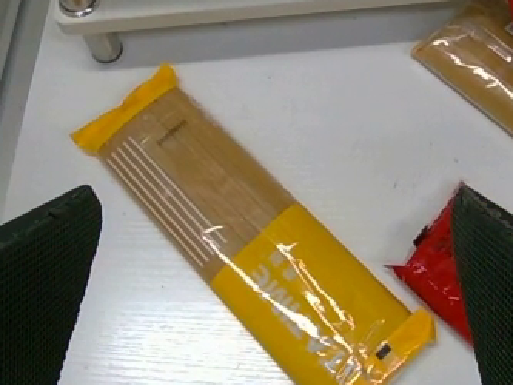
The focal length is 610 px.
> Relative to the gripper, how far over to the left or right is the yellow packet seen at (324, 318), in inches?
right: 0.9 inches
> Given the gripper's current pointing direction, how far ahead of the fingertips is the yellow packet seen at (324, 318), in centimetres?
6.9 centimetres
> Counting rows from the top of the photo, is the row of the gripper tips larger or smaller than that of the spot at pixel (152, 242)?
smaller
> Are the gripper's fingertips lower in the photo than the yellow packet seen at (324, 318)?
no
